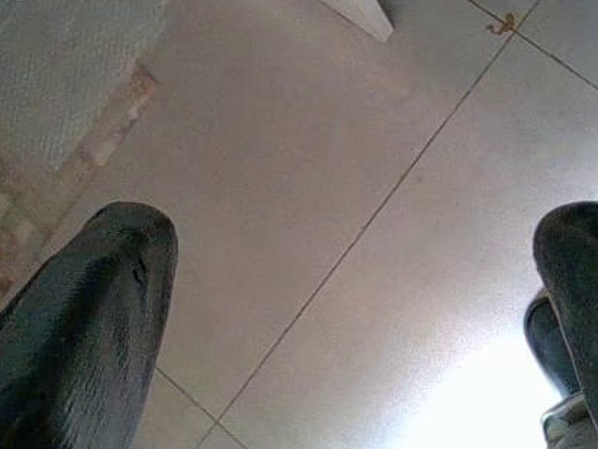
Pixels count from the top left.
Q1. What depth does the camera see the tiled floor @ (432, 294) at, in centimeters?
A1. 63.3 centimeters

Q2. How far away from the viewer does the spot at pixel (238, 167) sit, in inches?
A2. 27.1 inches

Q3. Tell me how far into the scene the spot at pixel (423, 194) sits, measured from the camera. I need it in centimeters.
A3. 62.9 centimeters

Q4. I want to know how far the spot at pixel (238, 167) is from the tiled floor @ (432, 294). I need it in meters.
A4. 0.265 meters

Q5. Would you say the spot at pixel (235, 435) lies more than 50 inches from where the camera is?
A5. no

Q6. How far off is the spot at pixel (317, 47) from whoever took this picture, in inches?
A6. 25.5 inches

